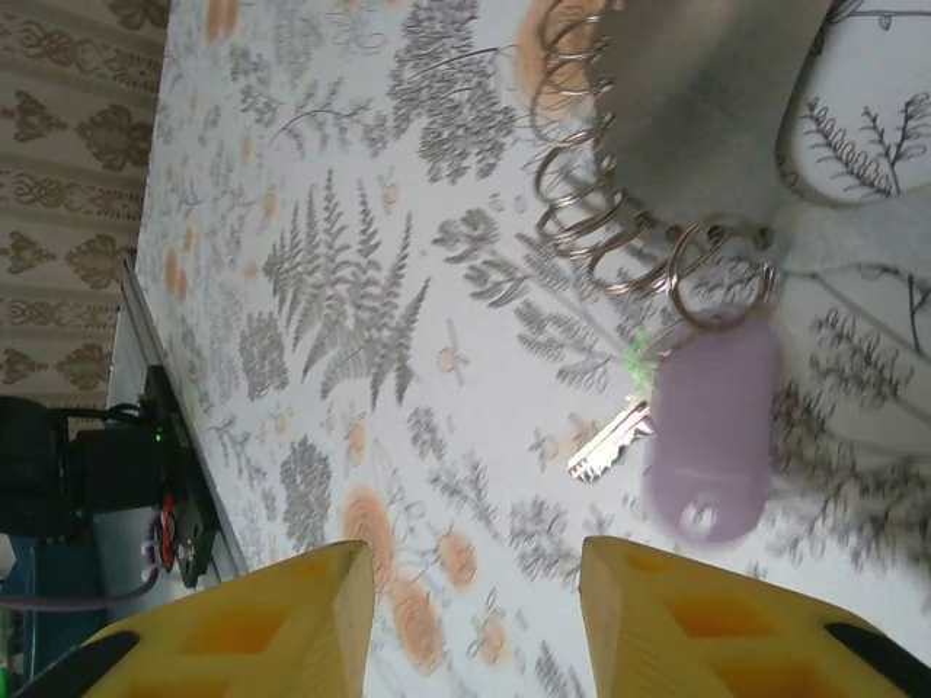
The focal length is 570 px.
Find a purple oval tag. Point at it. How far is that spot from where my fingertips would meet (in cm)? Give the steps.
Where the fingertips would meet: pixel (476, 564), depth ≈ 9.3 cm
Purple oval tag: pixel (710, 436), depth ≈ 12.3 cm
Forward = object depth - fingertip depth = 12.3 - 9.3 = 3.0 cm
Right of the fingertips ≈ 5.1 cm
Down from the fingertips ≈ -1.6 cm
Distance = sqrt(forward^2 + right^2 + down^2) = sqrt(3.0^2 + 5.1^2 + (-1.6)^2) = 6.1 cm
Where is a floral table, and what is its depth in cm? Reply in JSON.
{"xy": [291, 291], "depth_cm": 29.2}
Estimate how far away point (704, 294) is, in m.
0.124
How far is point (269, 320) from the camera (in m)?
0.311
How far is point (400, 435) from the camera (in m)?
0.213
